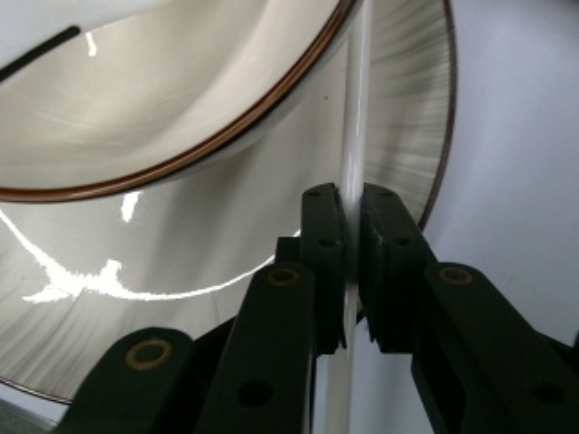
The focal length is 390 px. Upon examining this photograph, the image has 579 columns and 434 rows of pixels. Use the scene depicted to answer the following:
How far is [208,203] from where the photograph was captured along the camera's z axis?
0.437ft

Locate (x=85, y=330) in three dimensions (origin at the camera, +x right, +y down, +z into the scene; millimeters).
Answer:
(-68, 38, 136)

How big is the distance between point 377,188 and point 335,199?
0.011 metres

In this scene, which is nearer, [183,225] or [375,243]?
[375,243]

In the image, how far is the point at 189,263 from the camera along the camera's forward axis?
13.7 centimetres

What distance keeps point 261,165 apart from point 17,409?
0.447 feet

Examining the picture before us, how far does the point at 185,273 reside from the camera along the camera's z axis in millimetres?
137

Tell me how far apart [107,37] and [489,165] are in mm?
129

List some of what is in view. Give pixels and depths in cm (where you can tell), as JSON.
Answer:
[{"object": "plate", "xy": [406, 109], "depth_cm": 10.7}, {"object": "bowl", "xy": [143, 82], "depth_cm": 12.8}, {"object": "thin white stick", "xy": [353, 163]}]

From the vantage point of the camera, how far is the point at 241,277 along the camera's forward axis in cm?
13.4

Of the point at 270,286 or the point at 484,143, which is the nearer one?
the point at 270,286

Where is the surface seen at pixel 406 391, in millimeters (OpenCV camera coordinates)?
(42, 63, 139)

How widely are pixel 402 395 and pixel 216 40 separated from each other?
13.6cm

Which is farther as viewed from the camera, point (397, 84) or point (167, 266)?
point (167, 266)

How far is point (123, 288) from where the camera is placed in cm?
14.0

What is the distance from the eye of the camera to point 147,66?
0.418 feet

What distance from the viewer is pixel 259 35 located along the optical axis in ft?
0.398

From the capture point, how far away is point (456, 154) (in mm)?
125
